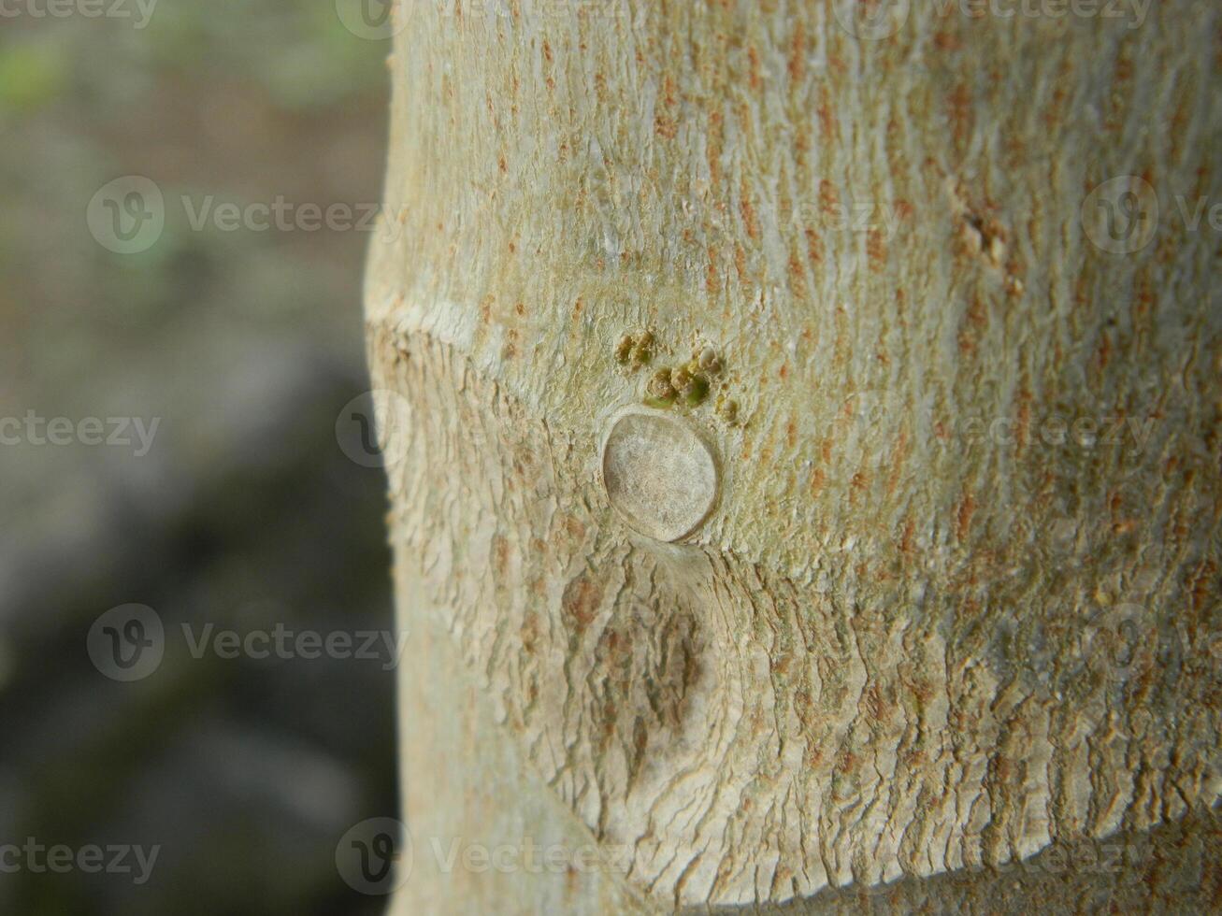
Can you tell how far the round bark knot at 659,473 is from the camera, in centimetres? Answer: It's roughly 12.7 cm from the lens.
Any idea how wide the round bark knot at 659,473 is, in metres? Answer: roughly 0.008 m
